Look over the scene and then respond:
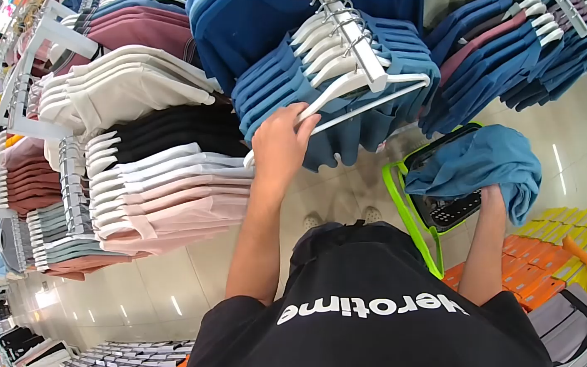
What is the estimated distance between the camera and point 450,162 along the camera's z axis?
52.6 centimetres

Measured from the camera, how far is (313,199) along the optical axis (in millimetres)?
1528

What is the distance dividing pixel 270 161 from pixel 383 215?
1.222m

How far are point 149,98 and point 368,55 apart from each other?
18.50 inches

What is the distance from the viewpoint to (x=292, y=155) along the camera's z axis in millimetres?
353

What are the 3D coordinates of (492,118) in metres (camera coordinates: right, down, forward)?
(1.372, -0.461, 1.333)

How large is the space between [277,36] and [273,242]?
1.213ft

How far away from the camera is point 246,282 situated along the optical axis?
37.8cm

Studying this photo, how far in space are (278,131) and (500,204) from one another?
1.347ft

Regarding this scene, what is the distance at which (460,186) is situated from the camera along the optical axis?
498 mm

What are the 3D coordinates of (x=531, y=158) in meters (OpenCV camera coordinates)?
(0.430, -0.048, 0.308)

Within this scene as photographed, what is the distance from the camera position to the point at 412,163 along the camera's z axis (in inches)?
40.34

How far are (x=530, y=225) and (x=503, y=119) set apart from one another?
76.7 cm

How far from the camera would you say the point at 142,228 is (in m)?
0.480

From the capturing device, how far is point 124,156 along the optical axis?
477mm

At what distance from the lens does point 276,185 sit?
0.355 m

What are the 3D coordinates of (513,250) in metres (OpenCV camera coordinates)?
(1.291, 0.392, 1.042)
